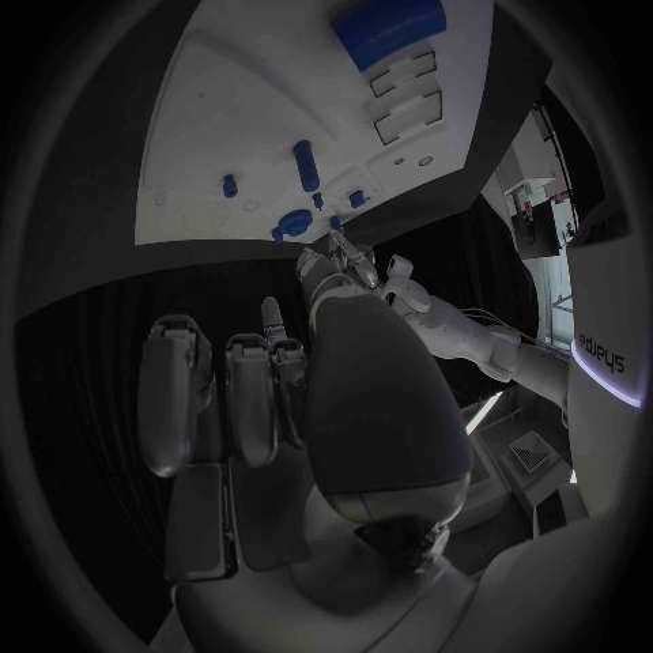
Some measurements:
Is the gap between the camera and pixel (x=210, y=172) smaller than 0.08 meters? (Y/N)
N

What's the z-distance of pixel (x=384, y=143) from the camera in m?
0.148 meters

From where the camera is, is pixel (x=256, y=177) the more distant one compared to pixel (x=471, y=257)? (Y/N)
N

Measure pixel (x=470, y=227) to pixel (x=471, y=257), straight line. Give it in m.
0.185 meters

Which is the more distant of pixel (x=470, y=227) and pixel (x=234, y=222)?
pixel (x=470, y=227)

